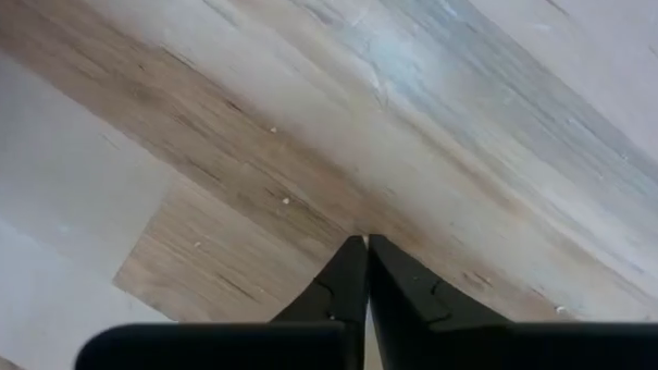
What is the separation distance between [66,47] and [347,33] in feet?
0.256

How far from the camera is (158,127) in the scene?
10.3 centimetres

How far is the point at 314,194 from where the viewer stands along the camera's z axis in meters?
0.108

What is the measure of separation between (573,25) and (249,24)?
9.2 centimetres

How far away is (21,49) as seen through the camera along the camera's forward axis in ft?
0.325

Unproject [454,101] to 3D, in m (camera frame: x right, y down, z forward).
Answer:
(0.037, -0.024, 0.103)

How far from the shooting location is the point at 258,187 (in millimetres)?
107

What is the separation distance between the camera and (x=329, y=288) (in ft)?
0.226

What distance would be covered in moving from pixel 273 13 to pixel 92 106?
58mm

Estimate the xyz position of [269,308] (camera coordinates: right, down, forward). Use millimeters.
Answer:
(-19, 40, 115)

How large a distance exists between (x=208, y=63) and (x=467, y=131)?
0.255 ft

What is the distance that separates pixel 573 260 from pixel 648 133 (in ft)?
0.148

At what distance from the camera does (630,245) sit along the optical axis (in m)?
0.112

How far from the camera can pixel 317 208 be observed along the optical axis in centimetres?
10.9

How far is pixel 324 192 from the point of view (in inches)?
4.24

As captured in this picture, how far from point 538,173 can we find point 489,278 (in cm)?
3.7

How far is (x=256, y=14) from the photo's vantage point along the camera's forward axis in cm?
9.8

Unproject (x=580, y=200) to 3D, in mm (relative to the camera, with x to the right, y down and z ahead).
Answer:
(80, 5, 109)
